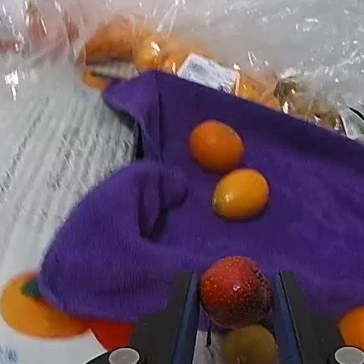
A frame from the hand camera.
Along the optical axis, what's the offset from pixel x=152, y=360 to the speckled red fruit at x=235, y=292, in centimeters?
Roughly 3.0 centimetres farther from the camera.
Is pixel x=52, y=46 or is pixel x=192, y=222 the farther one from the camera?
pixel x=52, y=46
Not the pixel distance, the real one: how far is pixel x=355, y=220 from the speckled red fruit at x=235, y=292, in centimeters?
approx 24.9 centimetres
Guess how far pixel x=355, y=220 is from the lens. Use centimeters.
31.9 centimetres.
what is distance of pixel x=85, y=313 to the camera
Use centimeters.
Somewhere near 17.2 centimetres.
